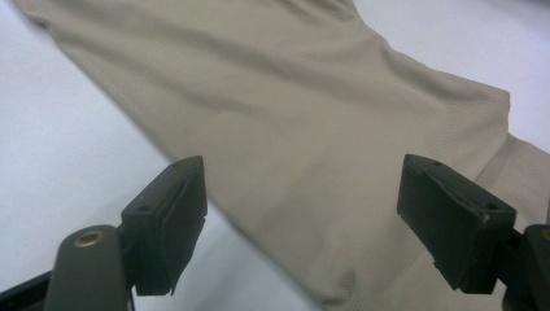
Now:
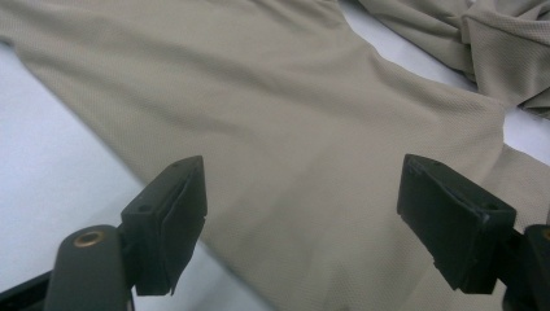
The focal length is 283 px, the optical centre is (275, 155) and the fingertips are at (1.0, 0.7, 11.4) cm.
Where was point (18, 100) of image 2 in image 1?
[52, 76]
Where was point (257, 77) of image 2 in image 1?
[272, 63]
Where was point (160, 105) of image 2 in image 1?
[180, 84]
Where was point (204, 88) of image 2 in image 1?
[222, 71]
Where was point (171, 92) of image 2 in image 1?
[191, 73]
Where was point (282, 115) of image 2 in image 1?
[294, 99]
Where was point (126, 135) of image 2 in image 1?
[149, 110]
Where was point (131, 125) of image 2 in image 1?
[154, 101]
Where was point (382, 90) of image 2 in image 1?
[390, 79]
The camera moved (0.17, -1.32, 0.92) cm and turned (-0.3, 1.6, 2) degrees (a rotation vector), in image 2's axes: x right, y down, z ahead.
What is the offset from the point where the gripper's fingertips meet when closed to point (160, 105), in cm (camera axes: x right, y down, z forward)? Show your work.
Match in image 1: (180, 84)
Lens distortion: small
With the camera's turn undone = (180, 84) rotated by (0.3, -1.6, -2) degrees = (169, 85)
Shift in y = 85 − 105 = -20 px
Pixels from centre = 85 − 155 = -70 px
Depth = (focal length × move down − pixels from centre × move ahead) / shift = (283 × (-1.32) − (-70) × 0.92) / (-20) = (-373.56 − (-64.4)) / (-20) = -309.16 / (-20) = 15.5 cm
Right of the camera = (x − centre x) × depth / focal length = (160 − 275) × 15.5 / 283 = -6.3 cm
Down from the camera = (y − centre y) × depth / focal length = (105 − 155) × 15.5 / 283 = -2.7 cm
Offset = (right, down, depth) − fingertips = (-6.3, -2.7, 15.5) − (1.0, 0.7, 11.4) = (-7.3, -3.4, 4.1) cm
Would the fingertips close on that exact spot? no
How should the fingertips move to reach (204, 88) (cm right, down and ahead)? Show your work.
Match in image 1: (222, 71)
Lens distortion: small
With the camera's turn undone = (222, 71) rotated by (0.3, -1.6, -2) degrees = (211, 71)
Shift in y = 71 − 88 = -17 px
Pixels from centre = 71 − 155 = -84 px
Depth = (focal length × move down − pixels from centre × move ahead) / shift = (283 × (-1.32) − (-84) × 0.92) / (-17) = (-373.56 − (-77.28)) / (-17) = -296.28 / (-17) = 17.4 cm
Right of the camera = (x − centre x) × depth / focal length = (204 − 275) × 17.4 / 283 = -4.4 cm
Down from the camera = (y − centre y) × depth / focal length = (88 − 155) × 17.4 / 283 = -4.1 cm
Offset = (right, down, depth) − fingertips = (-4.4, -4.1, 17.4) − (1.0, 0.7, 11.4) = (-5.4, -4.8, 6.0) cm
Would the fingertips close on that exact spot? no
